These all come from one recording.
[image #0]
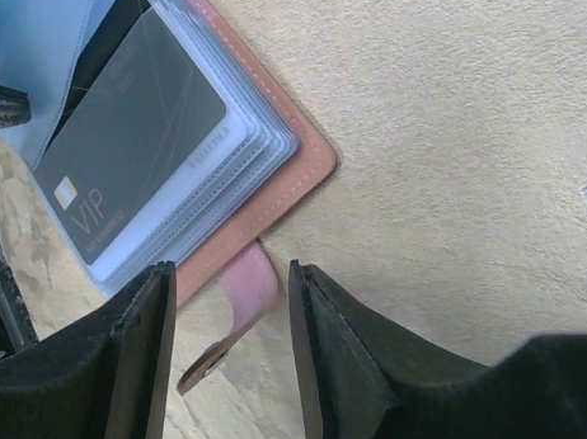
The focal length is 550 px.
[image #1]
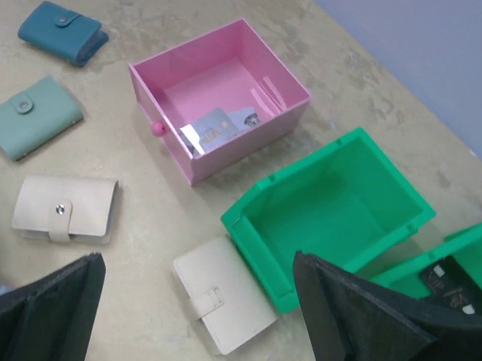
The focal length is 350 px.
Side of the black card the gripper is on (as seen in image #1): left
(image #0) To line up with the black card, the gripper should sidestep left.
